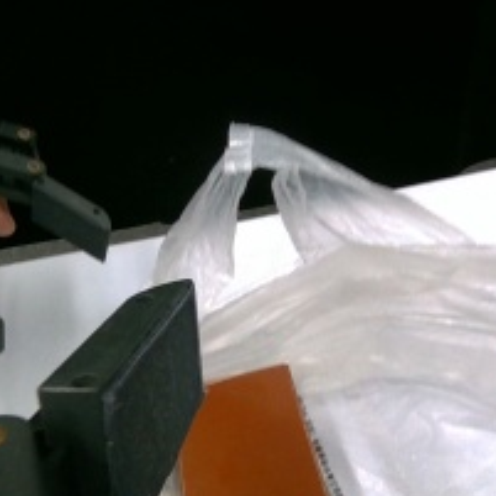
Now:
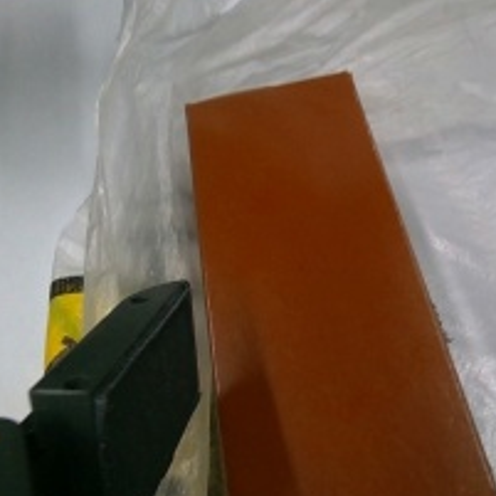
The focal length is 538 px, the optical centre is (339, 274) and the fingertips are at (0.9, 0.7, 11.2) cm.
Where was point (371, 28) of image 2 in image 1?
[304, 328]
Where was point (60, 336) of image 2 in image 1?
out of view
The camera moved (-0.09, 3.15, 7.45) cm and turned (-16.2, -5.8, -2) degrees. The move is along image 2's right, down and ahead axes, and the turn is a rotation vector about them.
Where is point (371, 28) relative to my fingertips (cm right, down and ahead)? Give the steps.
Same point in image 1: (304, 328)
Lens distortion: small
Without the rotation = (304, 328) rotated by (16.2, 5.8, 2) degrees = (360, 174)
Disparity in y = 174 − 28 = 146 px
Pixels from centre = 174 − 274 = -100 px
Depth = (focal length × move down − pixels from centre × move ahead) / disparity = (538 × 3.15 − (-100) × 7.45) / 146 = (1694.7 − (-745)) / 146 = 2439.7 / 146 = 16.7 cm
Right of the camera = (x − centre x) × depth / focal length = (371 − 339) × 16.7 / 538 = 1.0 cm
Down from the camera = (y − centre y) × depth / focal length = (28 − 274) × 16.7 / 538 = -7.6 cm
From the fingertips = (right, down, depth) − fingertips = (1.0, -7.6, 16.7) − (0.9, 0.7, 11.2) = (0.1, -8.3, 5.5) cm
Between the fingers? no
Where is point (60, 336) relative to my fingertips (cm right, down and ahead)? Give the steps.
Same point in image 1: out of view, so can't triangulate
Depth ≈ 14.8 cm
Right of the camera = (x − centre x) × depth / focal length = (60 − 339) × 14.8 / 538 = -7.7 cm
Down from the camera = (y − centre y) × depth / focal length = (336 − 274) × 14.8 / 538 = 1.7 cm
From the fingertips = (right, down, depth) − fingertips = (-7.7, 1.7, 14.8) − (0.9, 0.7, 11.2) = (-8.6, 1.0, 3.6) cm
Between the fingers? no
